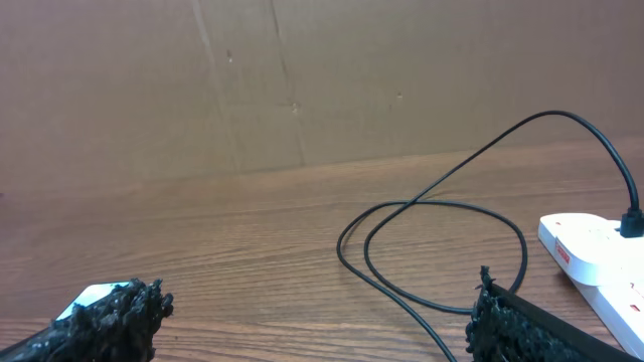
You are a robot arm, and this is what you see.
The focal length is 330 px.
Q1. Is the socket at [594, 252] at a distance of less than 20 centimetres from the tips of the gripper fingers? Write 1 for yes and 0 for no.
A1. 0

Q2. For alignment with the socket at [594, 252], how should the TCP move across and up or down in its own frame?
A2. right 21.9 centimetres, down 8.9 centimetres

